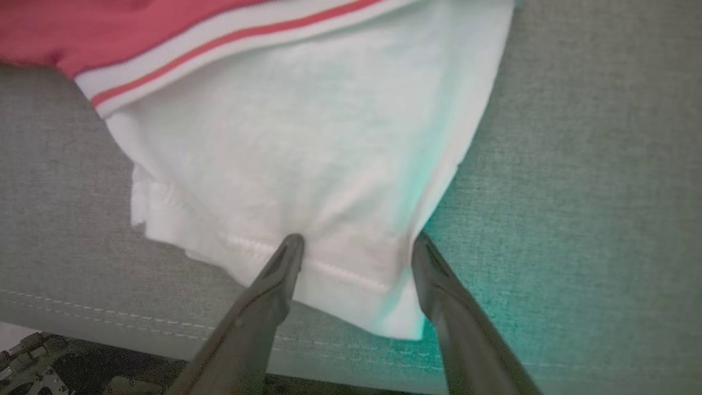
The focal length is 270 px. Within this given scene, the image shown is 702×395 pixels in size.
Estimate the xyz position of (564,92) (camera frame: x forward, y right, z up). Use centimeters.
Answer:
(8.8, 7.1, 4.2)

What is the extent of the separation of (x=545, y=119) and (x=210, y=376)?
0.395ft

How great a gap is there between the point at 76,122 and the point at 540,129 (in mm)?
185

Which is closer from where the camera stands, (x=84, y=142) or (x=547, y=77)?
(x=547, y=77)

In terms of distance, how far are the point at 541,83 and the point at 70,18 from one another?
0.625 ft

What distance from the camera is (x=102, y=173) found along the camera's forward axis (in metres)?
0.113

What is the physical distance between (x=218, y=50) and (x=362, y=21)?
0.053m

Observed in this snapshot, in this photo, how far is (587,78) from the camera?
8.6 centimetres

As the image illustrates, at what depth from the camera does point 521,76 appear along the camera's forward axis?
8.9 centimetres

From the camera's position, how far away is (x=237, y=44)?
96 millimetres

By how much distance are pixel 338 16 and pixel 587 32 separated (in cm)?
8.3

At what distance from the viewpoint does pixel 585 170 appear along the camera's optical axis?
3.50 inches

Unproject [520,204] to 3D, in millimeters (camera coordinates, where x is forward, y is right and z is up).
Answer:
(91, 57, 5)

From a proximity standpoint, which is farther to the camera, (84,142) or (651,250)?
(84,142)

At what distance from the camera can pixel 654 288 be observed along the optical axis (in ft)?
0.294

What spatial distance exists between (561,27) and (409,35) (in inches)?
1.92

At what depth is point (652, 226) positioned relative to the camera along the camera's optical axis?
0.288 feet

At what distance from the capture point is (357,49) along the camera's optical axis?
0.096m

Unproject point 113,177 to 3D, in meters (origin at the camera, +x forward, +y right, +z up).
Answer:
(0.112, -0.102, 0.018)

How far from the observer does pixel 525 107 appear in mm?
90

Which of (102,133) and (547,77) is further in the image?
(102,133)
